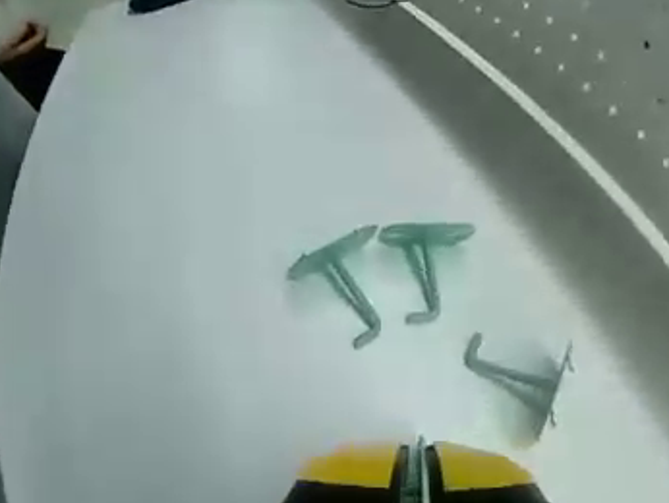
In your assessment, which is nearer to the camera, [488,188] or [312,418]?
[312,418]

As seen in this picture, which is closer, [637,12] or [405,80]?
[637,12]

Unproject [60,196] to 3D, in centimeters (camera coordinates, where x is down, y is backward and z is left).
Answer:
(-3.3, -21.2, 17.3)

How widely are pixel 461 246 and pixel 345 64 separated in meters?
0.190

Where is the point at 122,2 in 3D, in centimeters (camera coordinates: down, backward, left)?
(-32.9, -42.8, 30.6)

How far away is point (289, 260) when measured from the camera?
188 millimetres

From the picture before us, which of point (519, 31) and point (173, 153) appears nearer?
point (173, 153)

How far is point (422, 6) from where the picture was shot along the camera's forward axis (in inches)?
14.21

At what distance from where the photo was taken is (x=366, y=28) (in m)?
0.352

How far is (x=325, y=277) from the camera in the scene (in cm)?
18.3

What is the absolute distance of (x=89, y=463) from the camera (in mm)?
127

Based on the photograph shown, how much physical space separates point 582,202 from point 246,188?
0.200 metres

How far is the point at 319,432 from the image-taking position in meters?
0.141

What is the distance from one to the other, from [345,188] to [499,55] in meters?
0.189

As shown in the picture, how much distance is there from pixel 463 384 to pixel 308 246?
93 mm

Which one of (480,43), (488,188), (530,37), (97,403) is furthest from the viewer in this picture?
(480,43)

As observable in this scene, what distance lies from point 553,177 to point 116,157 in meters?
0.281

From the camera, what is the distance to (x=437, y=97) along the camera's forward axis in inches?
10.93

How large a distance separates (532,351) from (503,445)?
0.152 ft

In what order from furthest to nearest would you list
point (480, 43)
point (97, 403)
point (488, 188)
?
point (480, 43) > point (488, 188) > point (97, 403)

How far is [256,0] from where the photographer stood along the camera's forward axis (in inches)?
15.68

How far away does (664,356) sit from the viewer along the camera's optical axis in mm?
154

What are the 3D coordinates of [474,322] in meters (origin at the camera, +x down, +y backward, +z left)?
(0.031, -0.170, -0.061)
